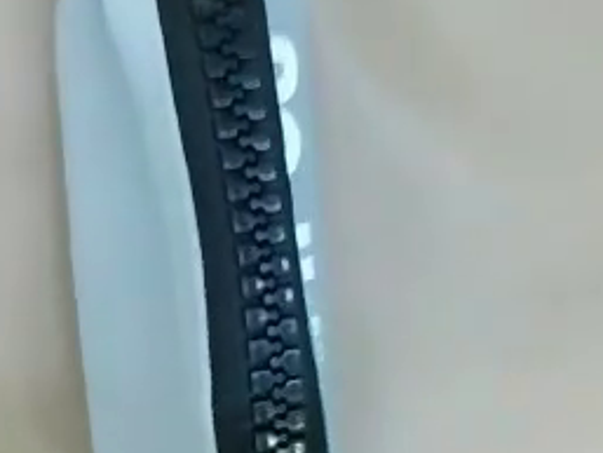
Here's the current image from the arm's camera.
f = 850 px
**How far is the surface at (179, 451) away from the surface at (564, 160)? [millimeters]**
Around 200 mm

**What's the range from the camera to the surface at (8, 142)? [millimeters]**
Around 276 mm

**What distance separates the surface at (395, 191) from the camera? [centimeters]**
Around 31.5 cm

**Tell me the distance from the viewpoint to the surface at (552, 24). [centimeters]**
Around 33.0 cm

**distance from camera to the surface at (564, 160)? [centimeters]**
Around 33.4 cm

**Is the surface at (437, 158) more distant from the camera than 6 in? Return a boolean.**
True

